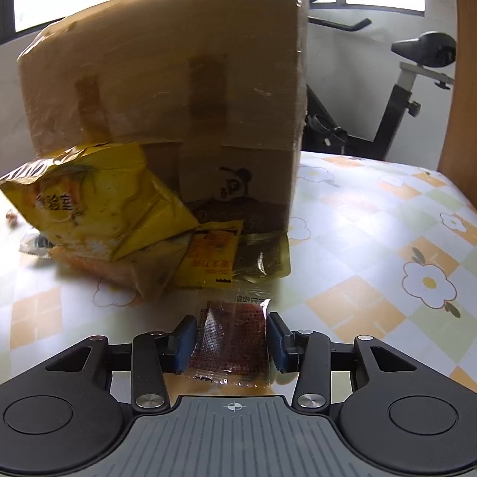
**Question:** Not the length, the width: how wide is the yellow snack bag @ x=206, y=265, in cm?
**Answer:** 3.8

